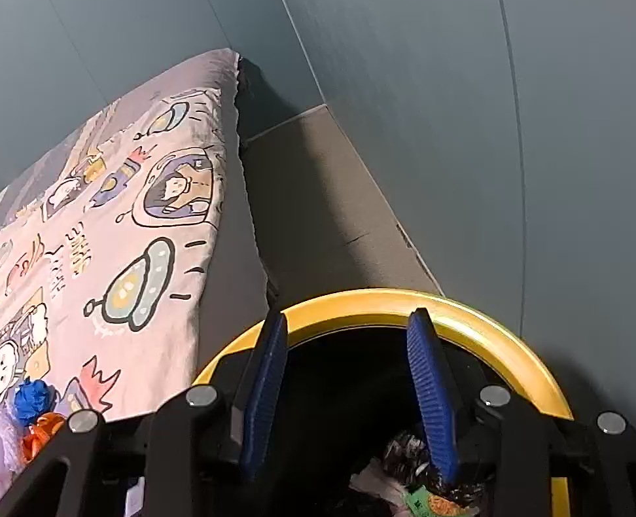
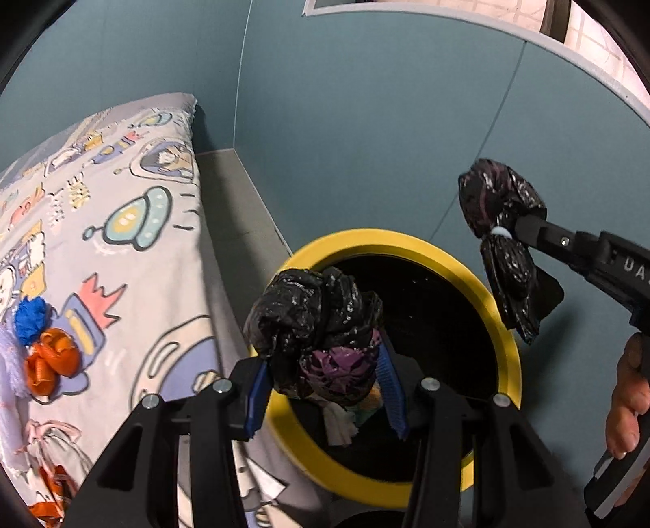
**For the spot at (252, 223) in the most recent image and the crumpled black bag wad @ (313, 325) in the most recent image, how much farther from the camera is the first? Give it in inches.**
37.5

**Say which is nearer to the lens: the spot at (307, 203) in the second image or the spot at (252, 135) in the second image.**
spot at (307, 203) in the second image

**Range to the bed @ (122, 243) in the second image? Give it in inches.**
10.5

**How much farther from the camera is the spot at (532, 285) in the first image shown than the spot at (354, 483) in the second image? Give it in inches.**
8.9

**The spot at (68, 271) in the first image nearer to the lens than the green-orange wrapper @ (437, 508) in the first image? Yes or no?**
no

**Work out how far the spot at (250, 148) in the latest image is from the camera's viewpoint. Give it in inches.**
45.4

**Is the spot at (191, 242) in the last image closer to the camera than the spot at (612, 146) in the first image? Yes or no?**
no

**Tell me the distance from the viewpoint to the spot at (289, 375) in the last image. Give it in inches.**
4.1

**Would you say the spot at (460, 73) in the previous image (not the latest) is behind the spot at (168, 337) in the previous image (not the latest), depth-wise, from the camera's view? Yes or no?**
no

